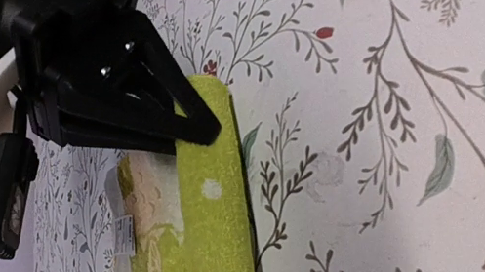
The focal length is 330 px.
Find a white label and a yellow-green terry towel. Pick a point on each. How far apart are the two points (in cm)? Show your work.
White label: at (124, 224), depth ~ 26.0 cm
Yellow-green terry towel: at (189, 265), depth ~ 15.7 cm
Offset in the image plane ~ 5.4 cm
Depth offset = 26.0 - 15.7 = 10.3 cm
Total distance = sqrt(offset in the image plane**2 + depth offset**2) = sqrt(5.4**2 + 10.3**2) = 11.6 cm
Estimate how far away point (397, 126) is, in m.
0.119
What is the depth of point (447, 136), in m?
0.102
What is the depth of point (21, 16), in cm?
11.7
